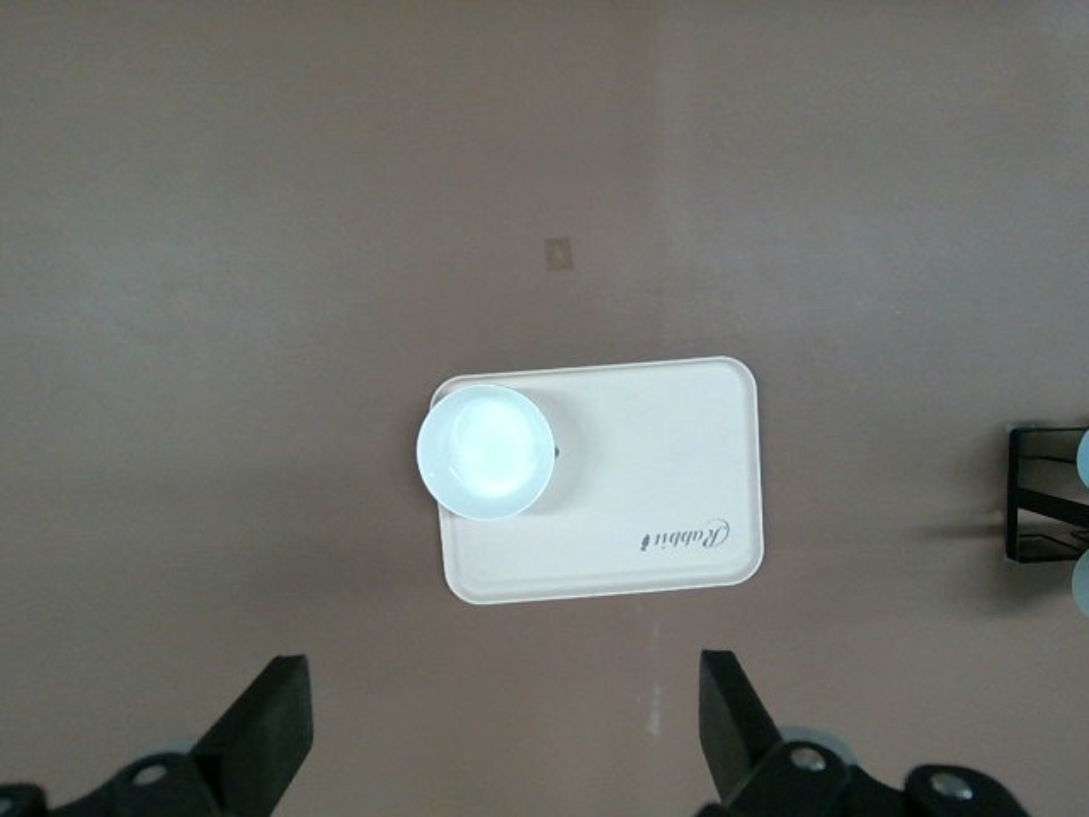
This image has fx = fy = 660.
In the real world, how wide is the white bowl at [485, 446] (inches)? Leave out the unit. 4.7
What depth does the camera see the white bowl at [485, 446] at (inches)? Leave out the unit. 23.8
